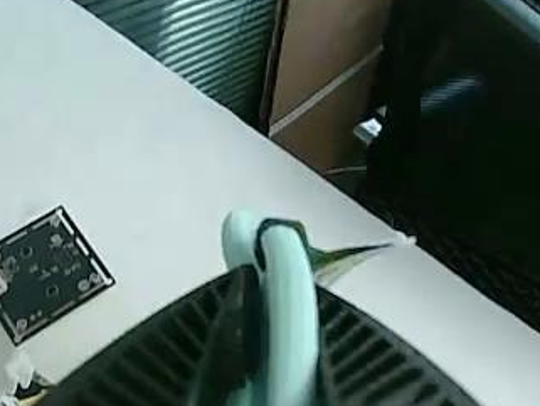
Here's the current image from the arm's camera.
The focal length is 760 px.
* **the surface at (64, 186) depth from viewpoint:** 21.8in
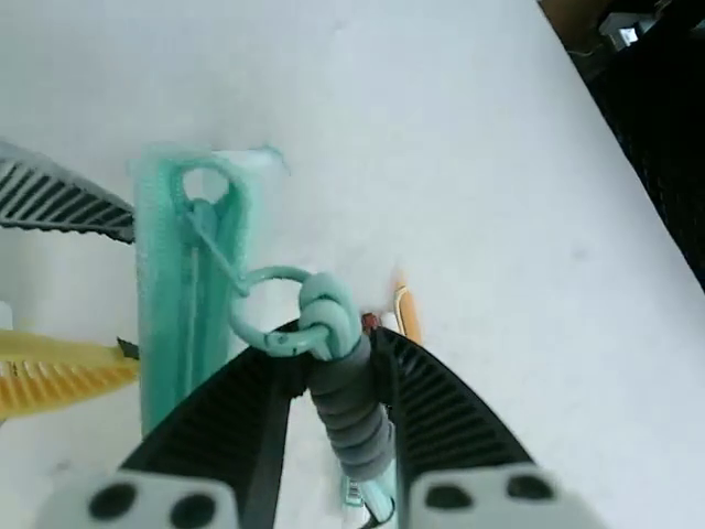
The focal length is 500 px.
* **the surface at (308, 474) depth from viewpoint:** 12.7in
